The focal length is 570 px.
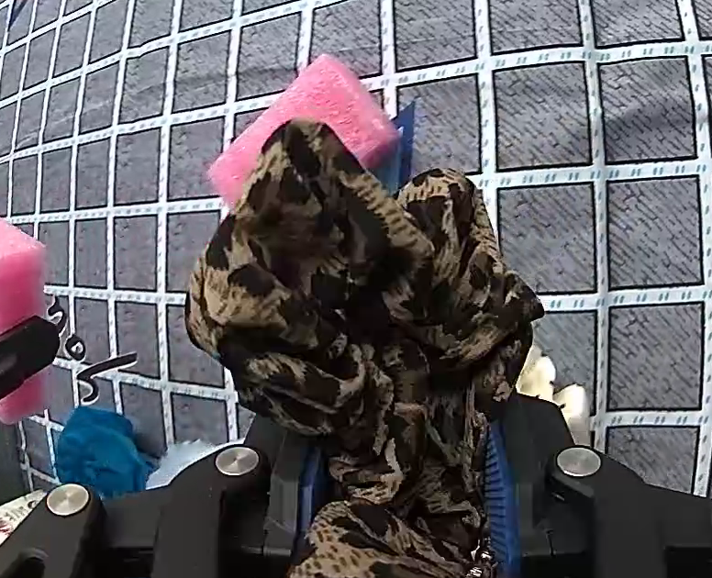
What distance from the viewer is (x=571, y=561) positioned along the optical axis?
69 mm

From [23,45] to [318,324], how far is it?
1.212ft

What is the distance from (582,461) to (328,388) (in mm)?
41

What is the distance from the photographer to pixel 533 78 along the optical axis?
179 mm

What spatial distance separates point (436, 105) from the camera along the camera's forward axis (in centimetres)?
19.8

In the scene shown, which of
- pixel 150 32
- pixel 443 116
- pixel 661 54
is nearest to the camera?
pixel 661 54

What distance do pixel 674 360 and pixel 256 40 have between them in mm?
213

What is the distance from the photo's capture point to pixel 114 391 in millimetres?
280

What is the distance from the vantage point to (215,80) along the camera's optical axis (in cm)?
24.3

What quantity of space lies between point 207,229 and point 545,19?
166 millimetres

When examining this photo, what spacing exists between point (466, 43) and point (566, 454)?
0.522 ft

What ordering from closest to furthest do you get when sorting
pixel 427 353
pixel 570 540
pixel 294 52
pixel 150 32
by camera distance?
1. pixel 570 540
2. pixel 427 353
3. pixel 294 52
4. pixel 150 32

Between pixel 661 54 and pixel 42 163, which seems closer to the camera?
pixel 661 54

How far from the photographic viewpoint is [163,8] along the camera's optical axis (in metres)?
0.256

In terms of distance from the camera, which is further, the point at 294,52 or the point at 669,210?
the point at 294,52

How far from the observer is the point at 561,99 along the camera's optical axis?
0.572ft

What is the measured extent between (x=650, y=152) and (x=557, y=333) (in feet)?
0.227

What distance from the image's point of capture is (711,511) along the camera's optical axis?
68 millimetres

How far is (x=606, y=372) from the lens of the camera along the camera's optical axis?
0.177m

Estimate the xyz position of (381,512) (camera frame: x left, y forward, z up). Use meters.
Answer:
(-0.004, 0.094, -0.039)

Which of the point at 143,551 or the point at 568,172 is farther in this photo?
the point at 568,172

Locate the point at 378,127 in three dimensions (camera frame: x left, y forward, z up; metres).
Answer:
(-0.007, 0.191, 0.056)

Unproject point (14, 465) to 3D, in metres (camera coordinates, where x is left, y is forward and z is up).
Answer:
(0.239, 0.331, -0.131)
